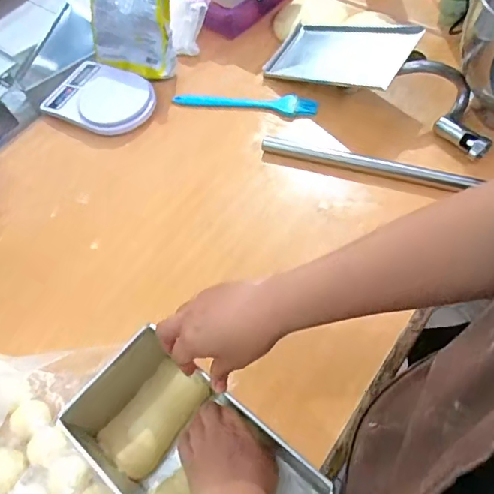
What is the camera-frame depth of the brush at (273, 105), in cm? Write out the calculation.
Opposite edges: (174, 104), (317, 104)
Real size across the view ≈ 24.7 cm
Size in the image = 317 - 174 = 143 px
Focal length ≈ 480 px
Distance = focal length * real size / size in the image = 480 * 24.7 / 143 = 82.9 cm
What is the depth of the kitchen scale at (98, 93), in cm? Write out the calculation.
Opposite edges: (62, 83), (150, 117)
Real size across the view ≈ 16.8 cm
Size in the image = sqrt((150 - 62)^2 + (117 - 83)^2) = 94 px
Distance = focal length * real size / size in the image = 480 * 16.8 / 94 = 85.8 cm
